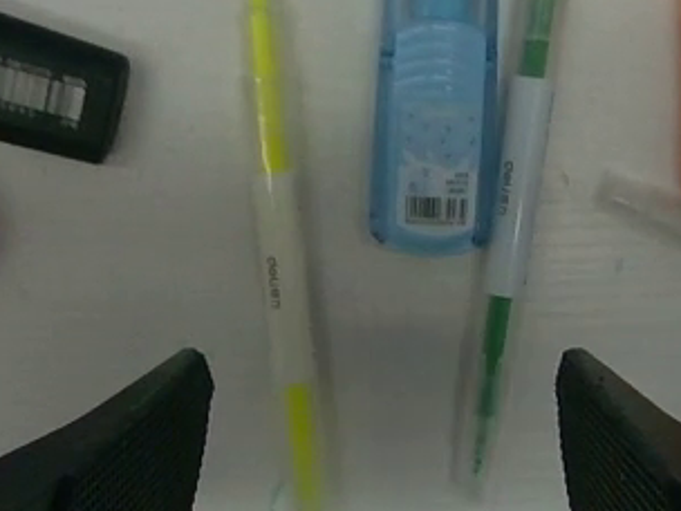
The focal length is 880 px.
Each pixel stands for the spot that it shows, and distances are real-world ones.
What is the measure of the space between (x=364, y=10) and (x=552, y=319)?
0.270 ft

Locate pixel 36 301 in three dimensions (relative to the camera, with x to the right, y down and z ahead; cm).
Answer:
(-6.8, 1.1, 20.5)

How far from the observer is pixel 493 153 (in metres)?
0.186

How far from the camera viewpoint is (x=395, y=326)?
20.4 cm

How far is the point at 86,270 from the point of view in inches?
7.98

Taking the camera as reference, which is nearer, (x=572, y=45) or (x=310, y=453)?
(x=572, y=45)

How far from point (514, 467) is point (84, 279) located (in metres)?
0.111

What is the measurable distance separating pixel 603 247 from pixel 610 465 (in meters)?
0.096

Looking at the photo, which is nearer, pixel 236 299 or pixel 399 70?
pixel 399 70

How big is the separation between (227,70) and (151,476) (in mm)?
101

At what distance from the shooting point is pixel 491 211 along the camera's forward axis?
0.623 feet

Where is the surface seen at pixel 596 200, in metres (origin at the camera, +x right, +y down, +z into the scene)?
(0.059, -0.013, 0.196)

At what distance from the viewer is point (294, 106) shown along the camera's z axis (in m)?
0.193

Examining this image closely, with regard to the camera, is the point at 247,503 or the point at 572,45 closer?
the point at 572,45

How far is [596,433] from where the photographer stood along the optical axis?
0.391 ft

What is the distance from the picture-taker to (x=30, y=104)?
0.598ft

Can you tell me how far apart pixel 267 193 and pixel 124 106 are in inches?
1.41

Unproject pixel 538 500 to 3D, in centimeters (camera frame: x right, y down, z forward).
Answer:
(5.0, 6.1, 21.3)

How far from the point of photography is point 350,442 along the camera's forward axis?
211 millimetres

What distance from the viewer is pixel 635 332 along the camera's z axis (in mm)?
203

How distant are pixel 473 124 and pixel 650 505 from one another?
10.4 centimetres
